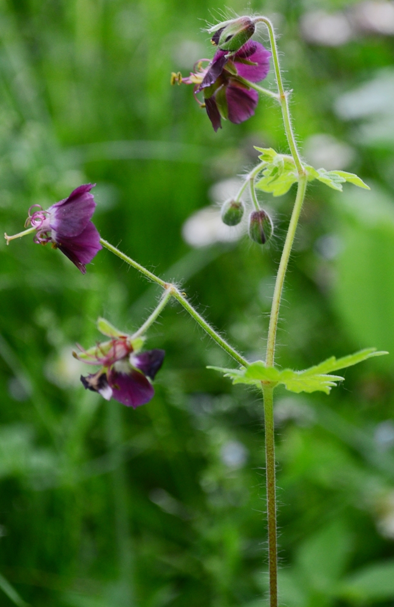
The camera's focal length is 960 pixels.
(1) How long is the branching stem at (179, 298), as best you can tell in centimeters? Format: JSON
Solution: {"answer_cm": 4.0}
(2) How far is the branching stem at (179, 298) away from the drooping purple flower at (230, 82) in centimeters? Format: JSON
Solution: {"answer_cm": 5.6}
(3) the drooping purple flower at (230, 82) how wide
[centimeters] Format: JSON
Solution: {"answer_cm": 2.0}
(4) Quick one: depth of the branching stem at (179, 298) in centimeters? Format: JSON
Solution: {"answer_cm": 20.0}
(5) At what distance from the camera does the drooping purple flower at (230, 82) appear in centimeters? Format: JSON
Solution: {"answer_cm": 22.2}
